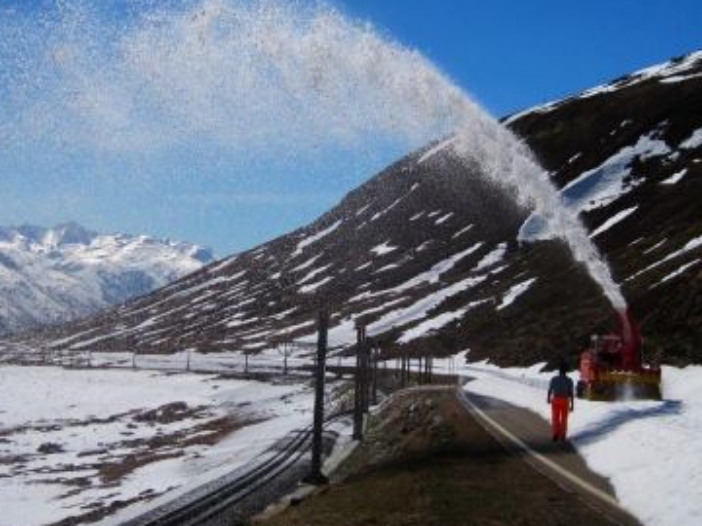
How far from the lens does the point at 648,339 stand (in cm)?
4496

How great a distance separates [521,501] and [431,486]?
2.90m

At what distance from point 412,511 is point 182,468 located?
2686 centimetres

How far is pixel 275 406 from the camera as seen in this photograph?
2665 inches

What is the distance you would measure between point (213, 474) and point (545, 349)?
34853 millimetres

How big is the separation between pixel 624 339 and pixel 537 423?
529cm

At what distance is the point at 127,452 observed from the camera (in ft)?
168

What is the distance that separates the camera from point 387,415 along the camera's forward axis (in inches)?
1734

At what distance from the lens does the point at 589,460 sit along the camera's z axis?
65.4ft

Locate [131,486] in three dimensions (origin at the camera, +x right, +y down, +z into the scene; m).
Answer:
(-9.01, 9.14, 36.74)

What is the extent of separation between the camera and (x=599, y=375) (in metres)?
31.7

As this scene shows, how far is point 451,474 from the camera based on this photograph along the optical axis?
19.3 meters

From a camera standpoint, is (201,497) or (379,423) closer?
(201,497)

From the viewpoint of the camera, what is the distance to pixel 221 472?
35784 mm

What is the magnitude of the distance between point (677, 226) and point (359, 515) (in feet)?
229

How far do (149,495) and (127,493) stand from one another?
2146mm

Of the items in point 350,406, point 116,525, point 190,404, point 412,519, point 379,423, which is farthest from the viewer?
point 190,404

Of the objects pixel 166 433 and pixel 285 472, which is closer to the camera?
pixel 285 472

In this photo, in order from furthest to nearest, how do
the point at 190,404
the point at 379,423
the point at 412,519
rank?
the point at 190,404, the point at 379,423, the point at 412,519

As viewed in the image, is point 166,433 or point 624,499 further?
point 166,433

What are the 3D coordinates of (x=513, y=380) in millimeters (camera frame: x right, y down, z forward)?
(9874, 7131, 54357)

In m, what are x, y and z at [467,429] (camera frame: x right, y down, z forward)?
(3.65, 5.24, 28.30)

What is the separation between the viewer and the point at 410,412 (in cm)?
3887
